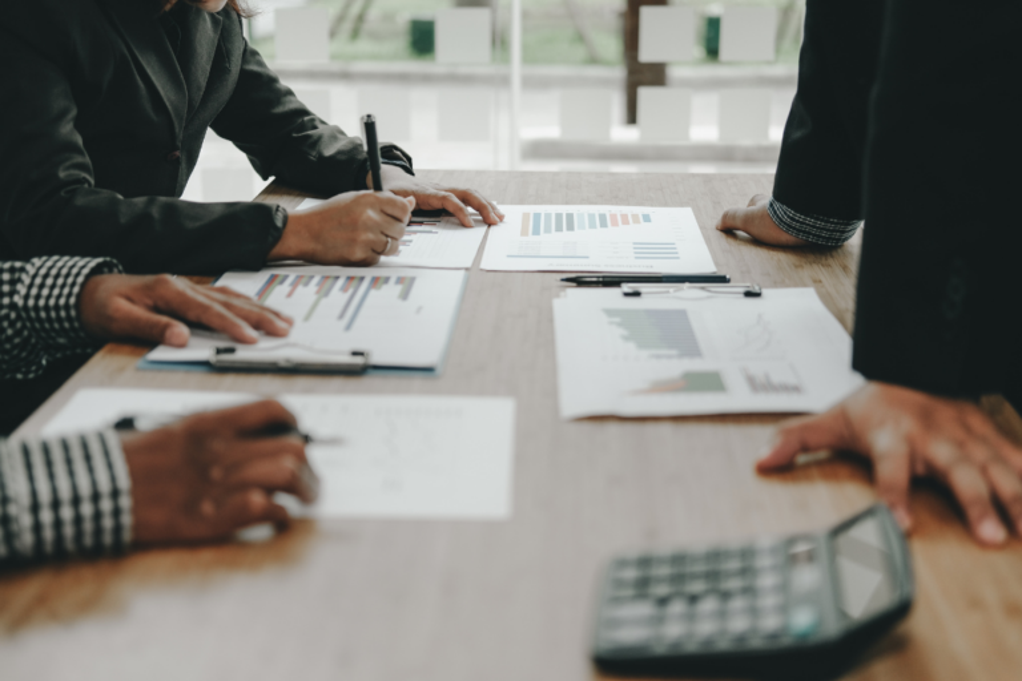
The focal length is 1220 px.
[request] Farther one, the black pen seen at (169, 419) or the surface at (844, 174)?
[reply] surface at (844, 174)
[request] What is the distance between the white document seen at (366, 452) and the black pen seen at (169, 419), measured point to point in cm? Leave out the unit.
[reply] 12.7
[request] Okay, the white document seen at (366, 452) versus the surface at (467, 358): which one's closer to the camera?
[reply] white document seen at (366, 452)
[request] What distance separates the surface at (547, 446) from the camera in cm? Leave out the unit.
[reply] 77.8
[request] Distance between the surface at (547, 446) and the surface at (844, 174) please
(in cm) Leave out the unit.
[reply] 47.2
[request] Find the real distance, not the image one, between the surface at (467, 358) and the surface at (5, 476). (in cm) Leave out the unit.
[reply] 32.5
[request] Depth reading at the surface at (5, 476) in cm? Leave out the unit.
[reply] 70.0
